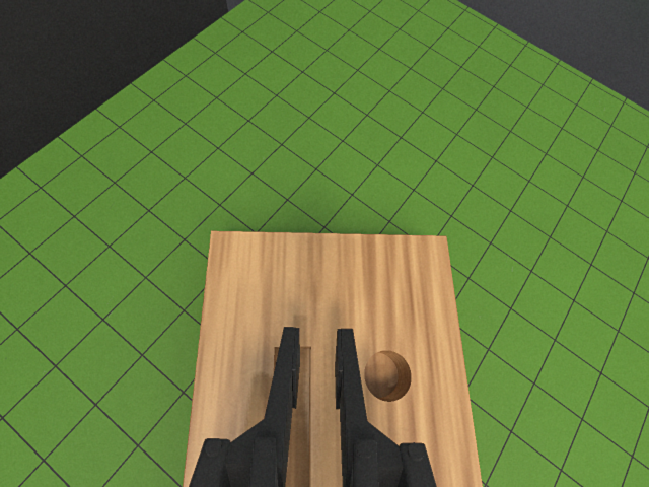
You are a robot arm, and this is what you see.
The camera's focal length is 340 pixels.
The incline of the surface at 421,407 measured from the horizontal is 0 deg.
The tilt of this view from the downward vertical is 21 deg.
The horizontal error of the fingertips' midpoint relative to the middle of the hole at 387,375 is 0.042m.
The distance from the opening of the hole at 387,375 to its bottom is 0.025m.
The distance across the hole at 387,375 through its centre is 0.026m.
